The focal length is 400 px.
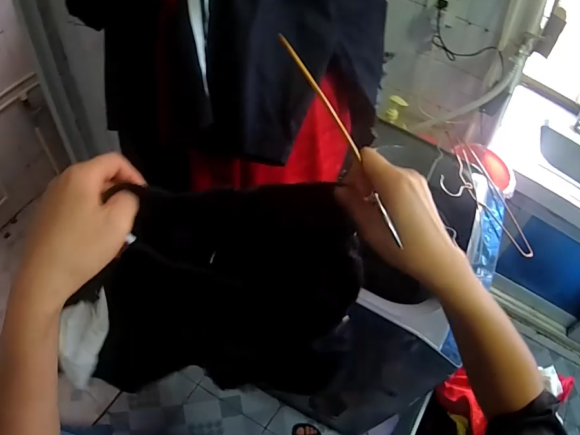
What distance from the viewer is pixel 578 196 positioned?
1.157 metres

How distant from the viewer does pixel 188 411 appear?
125.0cm

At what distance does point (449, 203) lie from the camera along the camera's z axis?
833 millimetres

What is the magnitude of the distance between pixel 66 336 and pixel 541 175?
1420mm

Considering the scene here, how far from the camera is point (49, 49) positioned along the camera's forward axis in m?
0.480

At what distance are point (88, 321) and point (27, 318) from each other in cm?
9.9

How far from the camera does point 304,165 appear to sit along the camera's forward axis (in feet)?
1.739

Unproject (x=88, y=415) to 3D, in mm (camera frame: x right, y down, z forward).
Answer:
(-742, 750, 1221)

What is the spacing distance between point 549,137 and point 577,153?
0.140m

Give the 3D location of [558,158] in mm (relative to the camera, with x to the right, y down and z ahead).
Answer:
(1014, -225, 1228)

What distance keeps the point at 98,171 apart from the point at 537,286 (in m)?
1.720

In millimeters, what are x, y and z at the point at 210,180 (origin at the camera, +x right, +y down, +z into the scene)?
(-100, -47, 492)

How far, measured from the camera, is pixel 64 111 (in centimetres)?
56.6

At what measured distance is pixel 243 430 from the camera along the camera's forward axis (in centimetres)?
125.0

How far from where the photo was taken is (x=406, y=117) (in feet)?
3.739

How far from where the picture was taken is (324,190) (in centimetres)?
35.1
